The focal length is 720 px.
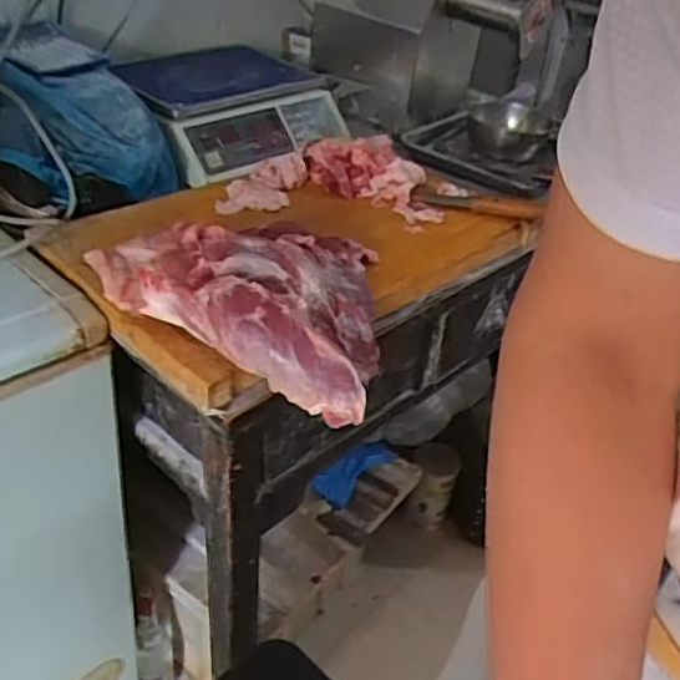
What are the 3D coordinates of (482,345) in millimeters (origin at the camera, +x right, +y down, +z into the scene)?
(233, 9, 1177)

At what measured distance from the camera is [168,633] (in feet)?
4.321

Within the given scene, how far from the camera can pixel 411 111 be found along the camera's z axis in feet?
4.720

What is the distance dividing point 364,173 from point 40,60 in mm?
481

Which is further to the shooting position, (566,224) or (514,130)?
(514,130)

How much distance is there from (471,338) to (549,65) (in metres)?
1.534

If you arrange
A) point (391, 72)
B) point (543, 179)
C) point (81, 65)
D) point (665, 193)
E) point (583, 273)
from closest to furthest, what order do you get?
point (665, 193) → point (583, 273) → point (81, 65) → point (543, 179) → point (391, 72)

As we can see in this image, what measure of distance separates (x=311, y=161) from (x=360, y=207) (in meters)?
0.117

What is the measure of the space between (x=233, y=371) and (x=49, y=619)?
1.679ft

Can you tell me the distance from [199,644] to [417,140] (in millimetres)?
1014

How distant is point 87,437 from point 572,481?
682 millimetres

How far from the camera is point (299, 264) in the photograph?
0.762 meters

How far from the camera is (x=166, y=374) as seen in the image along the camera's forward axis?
0.744 meters

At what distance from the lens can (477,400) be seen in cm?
160.8

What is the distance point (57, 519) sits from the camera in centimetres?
89.4

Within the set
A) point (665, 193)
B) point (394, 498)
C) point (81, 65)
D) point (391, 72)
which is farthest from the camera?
point (391, 72)

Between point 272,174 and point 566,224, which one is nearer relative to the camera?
point 566,224

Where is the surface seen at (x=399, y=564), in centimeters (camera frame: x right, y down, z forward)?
(13.8, 52.6, 168.3)

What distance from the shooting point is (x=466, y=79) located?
5.511 feet

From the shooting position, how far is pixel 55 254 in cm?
85.0

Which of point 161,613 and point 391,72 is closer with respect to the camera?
point 161,613

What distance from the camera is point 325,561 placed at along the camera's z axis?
1.281 meters

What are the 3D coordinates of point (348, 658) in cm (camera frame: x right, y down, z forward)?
(1.6, 61.7, 139.4)
